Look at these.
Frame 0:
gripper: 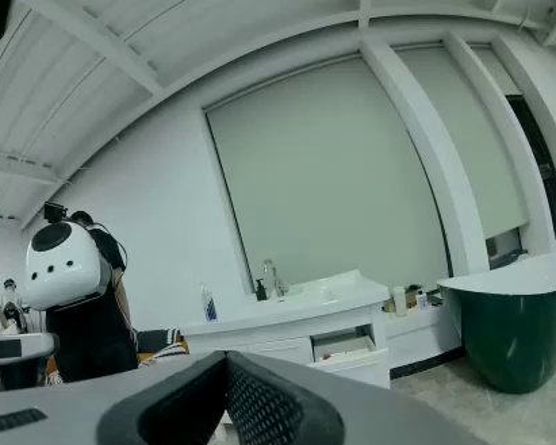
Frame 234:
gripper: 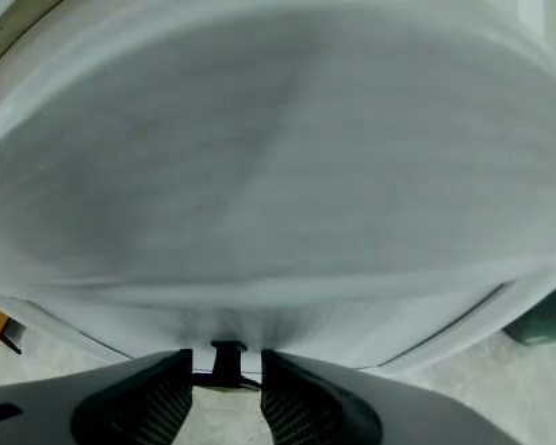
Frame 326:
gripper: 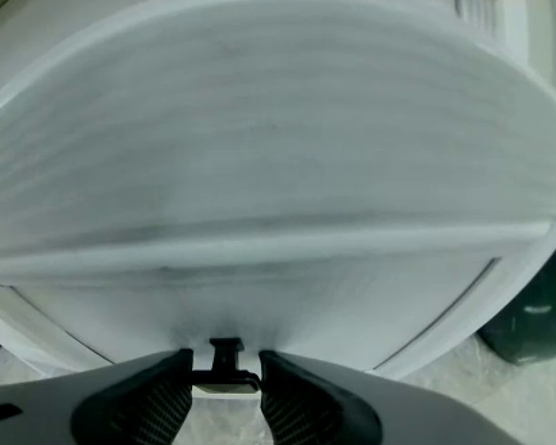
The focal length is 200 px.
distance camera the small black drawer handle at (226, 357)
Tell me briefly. About 0.3 feet from the camera.
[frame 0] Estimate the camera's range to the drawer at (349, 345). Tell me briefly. Somewhere near 2.8 feet.
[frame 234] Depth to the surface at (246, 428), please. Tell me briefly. The surface at (246, 428) sits about 1.2 feet away.
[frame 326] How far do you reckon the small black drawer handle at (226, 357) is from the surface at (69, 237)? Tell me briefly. 0.3 feet or so.
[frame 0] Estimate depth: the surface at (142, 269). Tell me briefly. Approximately 5.0 feet.
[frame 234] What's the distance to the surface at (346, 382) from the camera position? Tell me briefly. Maybe 0.2 feet.
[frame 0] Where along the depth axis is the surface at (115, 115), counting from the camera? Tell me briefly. I'd say 5.2 feet.
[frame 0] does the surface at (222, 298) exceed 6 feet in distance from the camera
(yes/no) no
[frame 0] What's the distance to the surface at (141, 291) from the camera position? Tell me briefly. Close to 4.9 feet.
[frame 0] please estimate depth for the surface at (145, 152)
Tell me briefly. 5.6 feet from the camera.
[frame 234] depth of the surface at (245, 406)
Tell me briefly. The surface at (245, 406) sits about 1.4 feet away.
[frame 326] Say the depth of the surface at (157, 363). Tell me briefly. Estimated at 0.2 feet.
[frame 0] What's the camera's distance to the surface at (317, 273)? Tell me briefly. Estimated at 5.1 feet.
